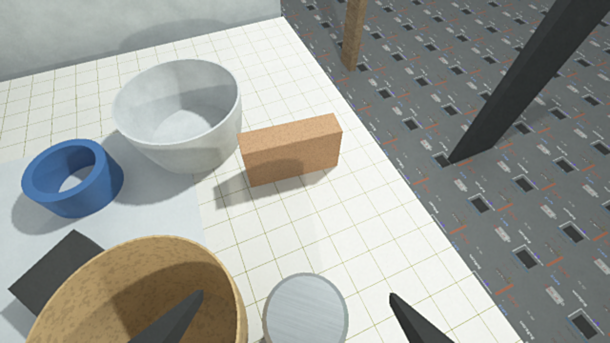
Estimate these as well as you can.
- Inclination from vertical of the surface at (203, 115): 90°
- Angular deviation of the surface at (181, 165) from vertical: 11°
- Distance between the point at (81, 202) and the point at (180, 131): 168 millimeters
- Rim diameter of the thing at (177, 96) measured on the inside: 164 millimeters
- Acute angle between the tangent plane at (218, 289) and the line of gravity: 15°
